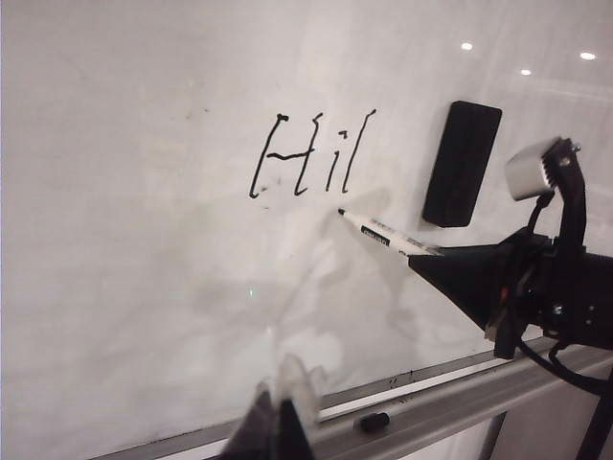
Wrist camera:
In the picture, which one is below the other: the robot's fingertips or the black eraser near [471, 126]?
In the picture, the robot's fingertips are below the black eraser near [471, 126].

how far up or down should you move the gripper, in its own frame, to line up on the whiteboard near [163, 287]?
The TCP, moving up or down in the end effector's frame to center on the whiteboard near [163, 287], needs to go 0.112 m down.

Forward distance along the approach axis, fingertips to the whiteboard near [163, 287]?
Around 0.194 m forward.

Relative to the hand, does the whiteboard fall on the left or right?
Left!

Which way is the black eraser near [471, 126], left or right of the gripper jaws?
It's right for the black eraser near [471, 126].

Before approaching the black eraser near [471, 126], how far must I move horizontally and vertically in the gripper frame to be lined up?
Move the gripper 0.157 m right and 0.036 m down.

